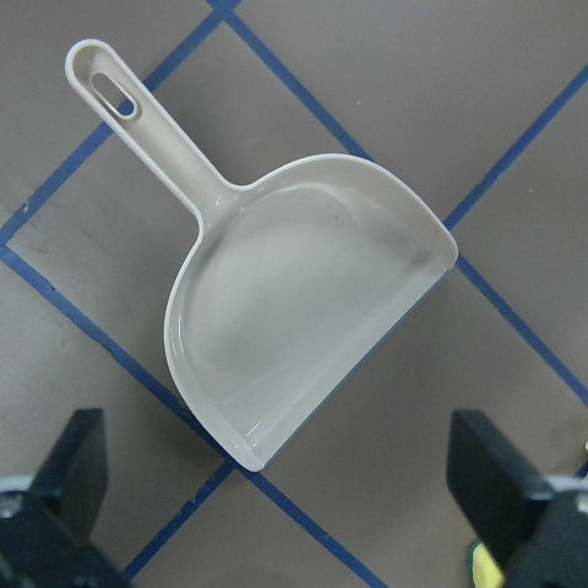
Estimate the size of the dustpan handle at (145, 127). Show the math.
Actual span ≈ 16.2 cm
Endpoints: (73, 46), (220, 213)
Span in the image = √((220 − 73)² + (213 − 46)²) = 222 px
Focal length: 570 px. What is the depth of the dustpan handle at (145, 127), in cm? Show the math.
Depth = focal length × actual span ÷ span in the image = 570 × 16.2 ÷ 222 = 41.6 cm
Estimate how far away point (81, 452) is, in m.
0.120
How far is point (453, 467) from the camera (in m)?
0.139
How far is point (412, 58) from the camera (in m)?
0.461
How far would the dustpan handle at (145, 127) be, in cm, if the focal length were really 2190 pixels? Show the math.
Depth = focal length × actual span ÷ span in the image = 2190 × 16.2 ÷ 222 = 159.8 cm
